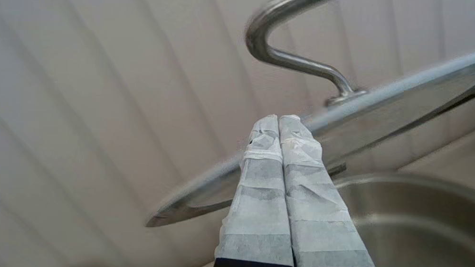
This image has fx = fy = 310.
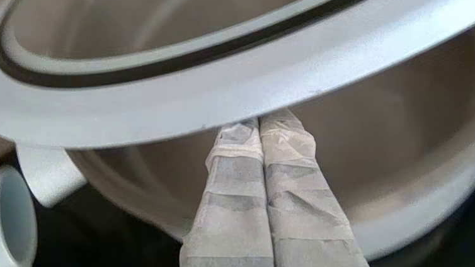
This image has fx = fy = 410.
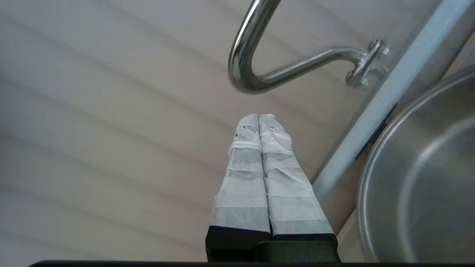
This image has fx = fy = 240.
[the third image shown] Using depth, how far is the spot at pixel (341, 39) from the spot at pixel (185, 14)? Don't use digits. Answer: twenty-four centimetres
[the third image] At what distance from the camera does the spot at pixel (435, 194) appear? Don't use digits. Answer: thirty-four centimetres
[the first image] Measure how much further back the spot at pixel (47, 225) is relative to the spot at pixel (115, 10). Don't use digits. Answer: nine centimetres
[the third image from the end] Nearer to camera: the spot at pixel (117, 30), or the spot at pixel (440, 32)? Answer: the spot at pixel (117, 30)
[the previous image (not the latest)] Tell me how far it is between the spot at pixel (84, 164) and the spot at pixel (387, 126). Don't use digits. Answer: twenty-one centimetres
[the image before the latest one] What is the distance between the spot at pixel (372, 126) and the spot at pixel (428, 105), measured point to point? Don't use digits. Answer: four centimetres
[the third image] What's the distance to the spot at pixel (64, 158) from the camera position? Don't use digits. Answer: thirty-six centimetres
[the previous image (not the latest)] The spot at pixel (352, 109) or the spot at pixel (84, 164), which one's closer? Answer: the spot at pixel (84, 164)
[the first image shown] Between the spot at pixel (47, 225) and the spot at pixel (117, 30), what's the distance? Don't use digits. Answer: thirty-one centimetres
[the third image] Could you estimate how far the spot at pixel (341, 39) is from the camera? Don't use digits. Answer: thirty-eight centimetres
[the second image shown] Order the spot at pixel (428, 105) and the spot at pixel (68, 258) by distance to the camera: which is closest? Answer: the spot at pixel (428, 105)
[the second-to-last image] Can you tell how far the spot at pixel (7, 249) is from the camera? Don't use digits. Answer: twenty-six centimetres
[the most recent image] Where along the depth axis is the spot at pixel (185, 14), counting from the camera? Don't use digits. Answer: thirty-three centimetres
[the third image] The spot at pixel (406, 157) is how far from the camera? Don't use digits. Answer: thirty-six centimetres
